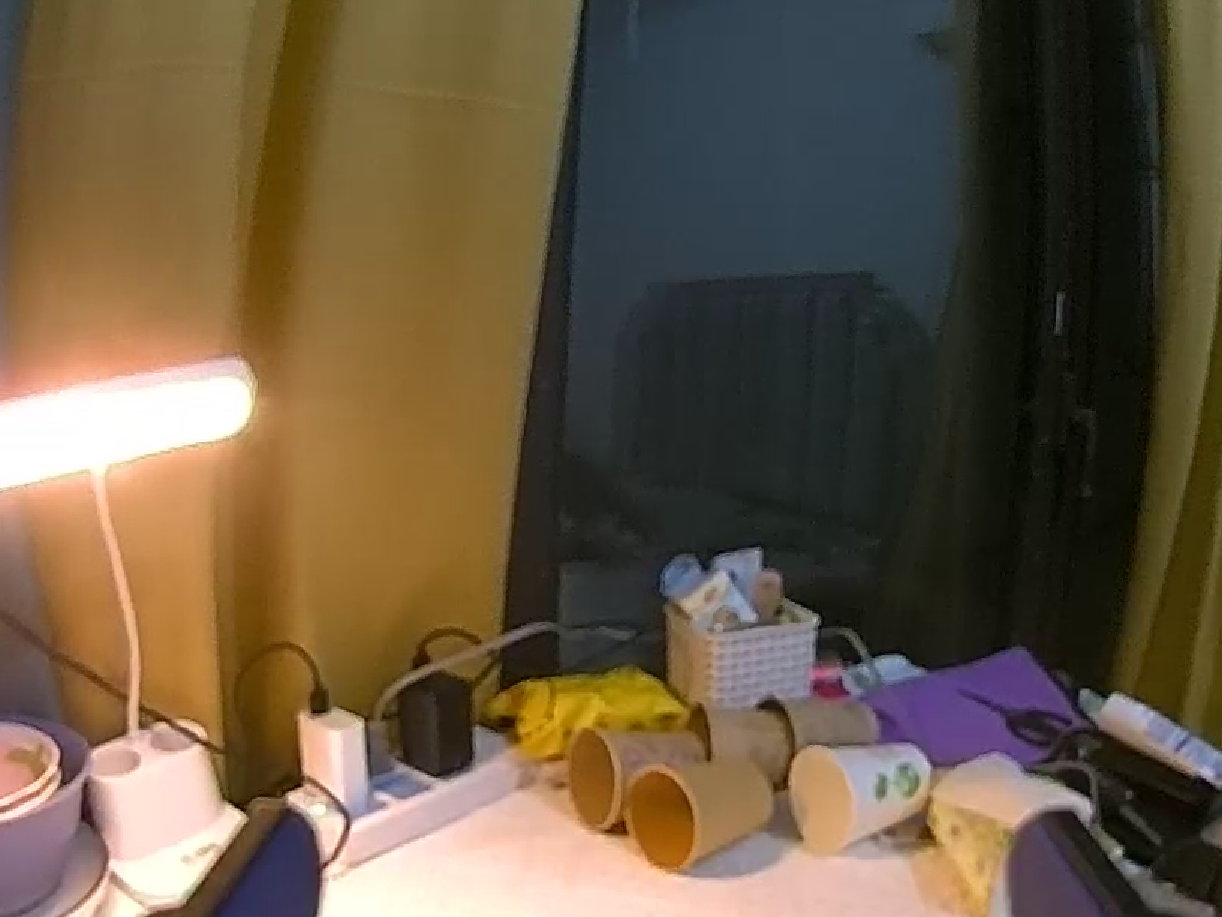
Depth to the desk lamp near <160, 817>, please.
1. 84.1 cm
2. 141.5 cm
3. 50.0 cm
3.
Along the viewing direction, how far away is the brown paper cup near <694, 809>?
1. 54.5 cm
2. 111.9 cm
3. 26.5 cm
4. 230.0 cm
1.
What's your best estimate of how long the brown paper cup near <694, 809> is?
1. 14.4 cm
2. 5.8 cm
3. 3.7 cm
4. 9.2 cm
4.
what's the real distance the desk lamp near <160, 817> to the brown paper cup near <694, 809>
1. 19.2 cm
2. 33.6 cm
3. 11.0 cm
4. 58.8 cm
2.
